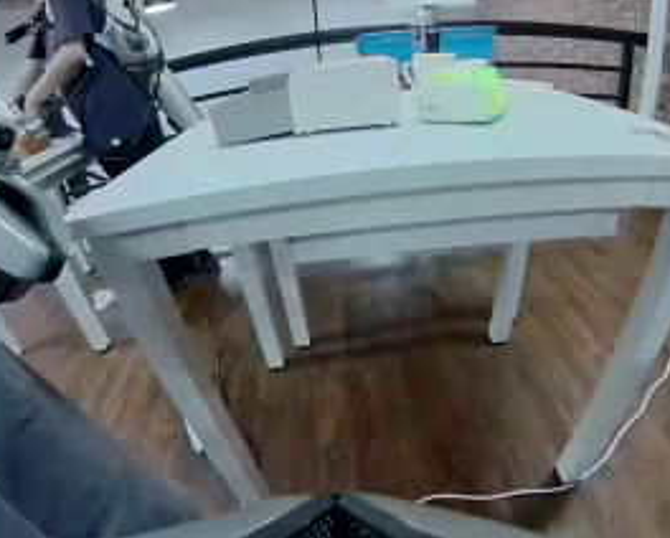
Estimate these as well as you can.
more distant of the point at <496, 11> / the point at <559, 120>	point at <496, 11>
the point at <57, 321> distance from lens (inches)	65
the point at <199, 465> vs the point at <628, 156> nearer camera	point at <628, 156>
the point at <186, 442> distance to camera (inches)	39
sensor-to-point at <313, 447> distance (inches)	37
